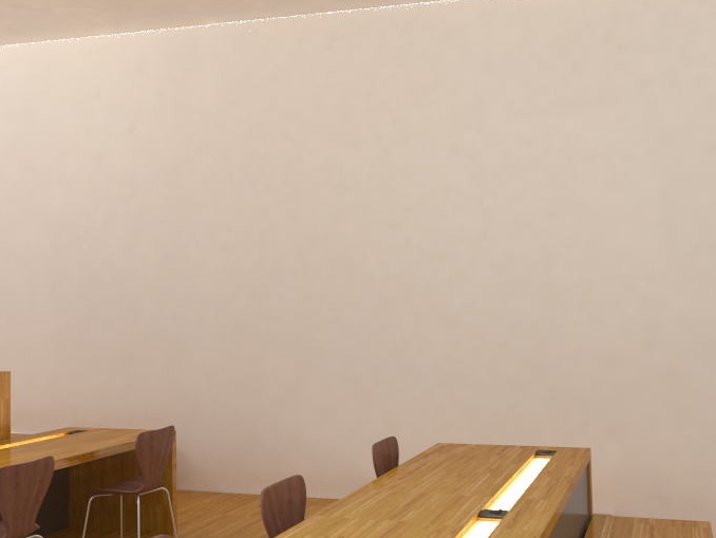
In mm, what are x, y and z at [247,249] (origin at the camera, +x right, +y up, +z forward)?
(-806, 139, 6803)

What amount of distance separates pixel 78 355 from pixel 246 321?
4.81 feet

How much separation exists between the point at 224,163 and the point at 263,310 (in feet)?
3.71

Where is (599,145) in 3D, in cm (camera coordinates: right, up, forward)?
(154, 79, 606)

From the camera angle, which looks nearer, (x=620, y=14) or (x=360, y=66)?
(x=620, y=14)

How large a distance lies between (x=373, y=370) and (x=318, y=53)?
7.49 ft

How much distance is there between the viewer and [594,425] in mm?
6006

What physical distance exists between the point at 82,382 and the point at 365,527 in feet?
15.6

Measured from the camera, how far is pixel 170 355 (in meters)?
6.96

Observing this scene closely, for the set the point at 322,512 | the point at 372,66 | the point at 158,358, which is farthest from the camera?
the point at 158,358

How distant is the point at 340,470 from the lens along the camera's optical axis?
6.51 m

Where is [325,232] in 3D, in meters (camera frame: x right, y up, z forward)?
(-0.23, 0.26, 6.62)

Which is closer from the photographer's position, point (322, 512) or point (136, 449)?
point (322, 512)

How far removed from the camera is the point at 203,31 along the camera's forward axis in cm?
699

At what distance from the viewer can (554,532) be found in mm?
3267

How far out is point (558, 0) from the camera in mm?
6181

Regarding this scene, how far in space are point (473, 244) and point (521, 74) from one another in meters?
1.16

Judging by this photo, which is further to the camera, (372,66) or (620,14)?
(372,66)

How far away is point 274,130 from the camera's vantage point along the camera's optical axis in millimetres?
6774

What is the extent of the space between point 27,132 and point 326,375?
319cm

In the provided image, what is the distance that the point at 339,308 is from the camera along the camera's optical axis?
6.56 m

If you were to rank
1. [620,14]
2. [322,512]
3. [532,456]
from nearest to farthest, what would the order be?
1. [322,512]
2. [532,456]
3. [620,14]

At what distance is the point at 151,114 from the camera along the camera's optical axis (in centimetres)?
710
